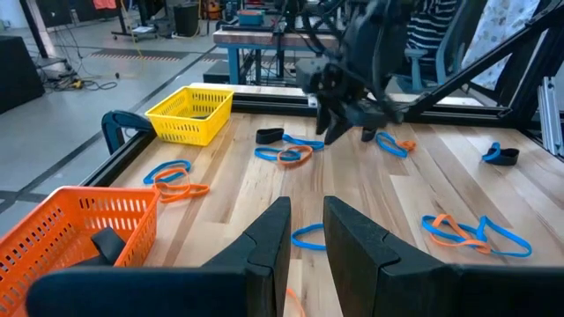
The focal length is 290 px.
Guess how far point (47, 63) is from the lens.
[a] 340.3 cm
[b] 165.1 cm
[a]
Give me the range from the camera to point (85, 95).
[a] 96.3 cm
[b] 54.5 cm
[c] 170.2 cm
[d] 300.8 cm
[d]
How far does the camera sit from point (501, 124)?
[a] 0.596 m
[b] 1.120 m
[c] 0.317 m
[a]
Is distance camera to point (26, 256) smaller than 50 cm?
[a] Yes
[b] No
[a]
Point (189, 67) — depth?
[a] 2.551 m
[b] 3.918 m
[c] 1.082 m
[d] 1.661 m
[b]
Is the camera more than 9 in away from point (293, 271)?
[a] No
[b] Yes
[b]
